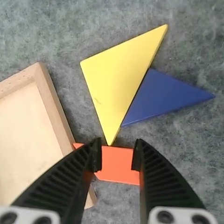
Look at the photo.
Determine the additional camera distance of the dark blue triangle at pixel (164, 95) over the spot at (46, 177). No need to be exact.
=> Roughly 56 mm
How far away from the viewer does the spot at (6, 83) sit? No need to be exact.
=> Roughly 179 mm
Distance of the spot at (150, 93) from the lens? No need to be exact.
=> Roughly 150 mm
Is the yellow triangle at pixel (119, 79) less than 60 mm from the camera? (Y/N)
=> N
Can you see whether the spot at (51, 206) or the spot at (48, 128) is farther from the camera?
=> The spot at (48, 128)
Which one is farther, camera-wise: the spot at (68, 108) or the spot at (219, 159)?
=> The spot at (68, 108)
